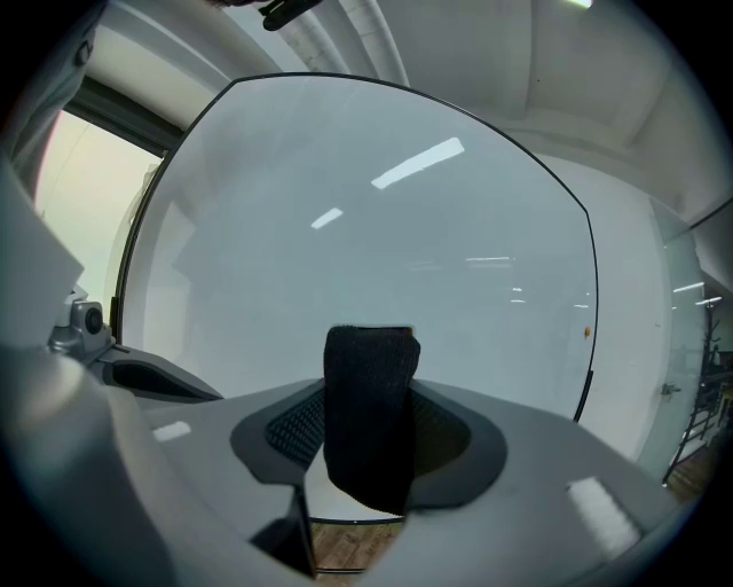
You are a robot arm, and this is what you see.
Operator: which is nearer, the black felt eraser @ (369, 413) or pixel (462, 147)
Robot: The black felt eraser @ (369, 413) is in front.
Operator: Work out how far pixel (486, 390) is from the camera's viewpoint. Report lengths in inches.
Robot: 9.0 in or so.
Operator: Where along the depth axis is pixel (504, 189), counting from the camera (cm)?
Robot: The camera is 26.3 cm from pixel (504, 189).
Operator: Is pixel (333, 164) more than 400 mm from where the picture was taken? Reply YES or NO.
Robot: NO
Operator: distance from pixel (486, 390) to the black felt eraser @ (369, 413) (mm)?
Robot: approx 252 mm
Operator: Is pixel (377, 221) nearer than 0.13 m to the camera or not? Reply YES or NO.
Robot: NO
